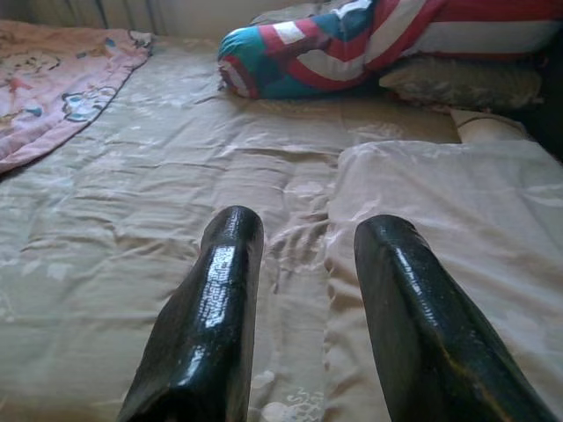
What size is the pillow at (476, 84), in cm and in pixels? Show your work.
Physical size: about 40.3 cm
Endpoints: (383, 77), (539, 90)
Size in pixels = sqrt((539 - 383)^2 + (90 - 77)^2) = 157 px
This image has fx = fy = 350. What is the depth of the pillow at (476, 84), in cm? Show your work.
Distance from the camera = focal length * physical size / size in pixels = 350 * 40.3 / 157 = 89.8 cm
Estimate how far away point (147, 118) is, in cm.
89.3
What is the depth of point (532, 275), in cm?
38.7
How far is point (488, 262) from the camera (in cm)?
40.6
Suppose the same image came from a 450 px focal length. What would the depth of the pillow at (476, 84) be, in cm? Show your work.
Distance from the camera = focal length * physical size / size in pixels = 450 * 40.3 / 157 = 115.5 cm
